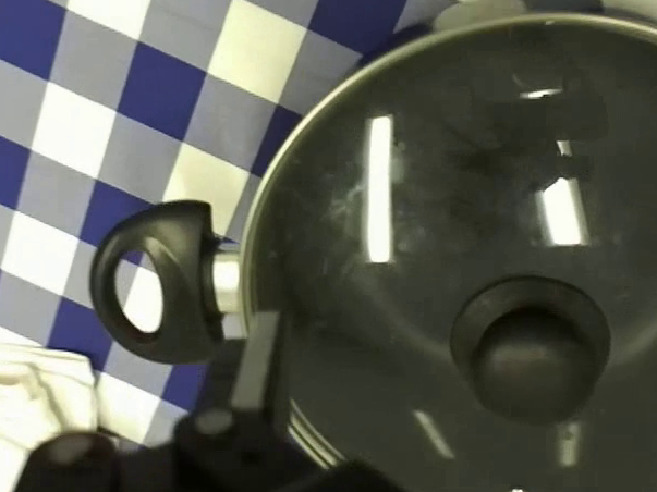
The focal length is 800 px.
1. Point to the knob. Answer 'missing' if you can't see it.
(539, 365)
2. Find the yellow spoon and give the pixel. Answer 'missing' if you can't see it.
missing
3. Please report the distance between the lens and point (511, 445).
0.346 m
